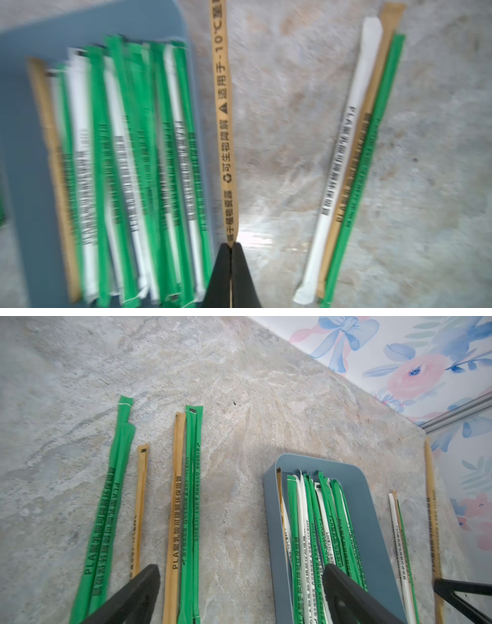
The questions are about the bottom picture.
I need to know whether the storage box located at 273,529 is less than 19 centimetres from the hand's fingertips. Yes.
